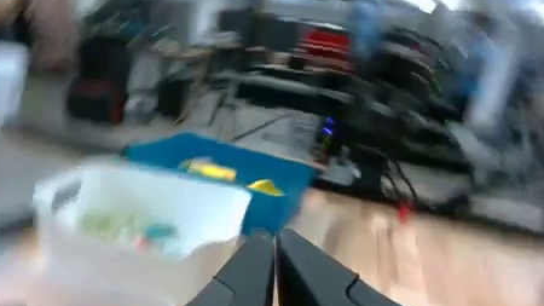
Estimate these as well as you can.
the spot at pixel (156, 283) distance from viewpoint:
0.3 meters
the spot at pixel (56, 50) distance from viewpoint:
3.8 meters
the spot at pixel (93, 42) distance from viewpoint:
3.7 meters
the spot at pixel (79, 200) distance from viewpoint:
0.4 meters
